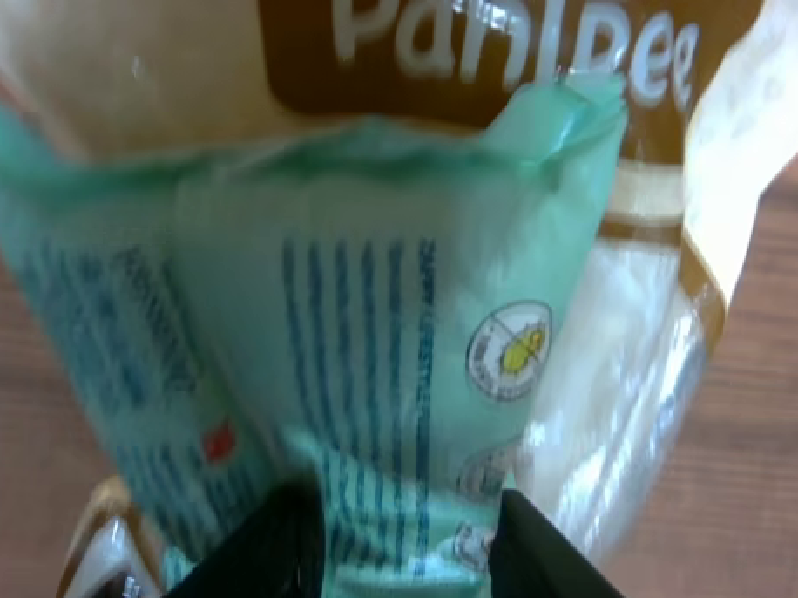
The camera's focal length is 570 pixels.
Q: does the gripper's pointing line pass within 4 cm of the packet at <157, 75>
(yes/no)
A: no
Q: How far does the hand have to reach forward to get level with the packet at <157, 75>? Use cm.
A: 4.2 cm
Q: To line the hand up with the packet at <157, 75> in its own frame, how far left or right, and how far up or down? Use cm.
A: 4.4 cm left and 6.6 cm up
